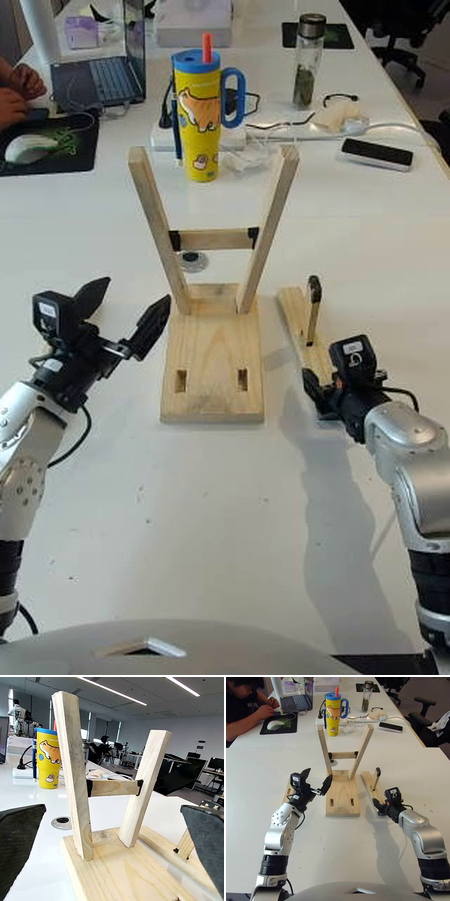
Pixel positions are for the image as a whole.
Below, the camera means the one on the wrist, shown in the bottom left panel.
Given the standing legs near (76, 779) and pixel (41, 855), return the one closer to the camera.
the standing legs near (76, 779)
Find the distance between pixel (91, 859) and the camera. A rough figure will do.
21 centimetres
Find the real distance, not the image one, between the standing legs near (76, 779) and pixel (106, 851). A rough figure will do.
14 centimetres
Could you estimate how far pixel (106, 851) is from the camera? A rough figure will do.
23 centimetres
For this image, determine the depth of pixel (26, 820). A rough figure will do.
7 centimetres
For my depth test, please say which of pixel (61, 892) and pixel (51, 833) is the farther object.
pixel (51, 833)
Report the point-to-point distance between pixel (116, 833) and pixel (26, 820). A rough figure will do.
24 centimetres
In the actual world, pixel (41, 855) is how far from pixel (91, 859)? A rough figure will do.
9 centimetres
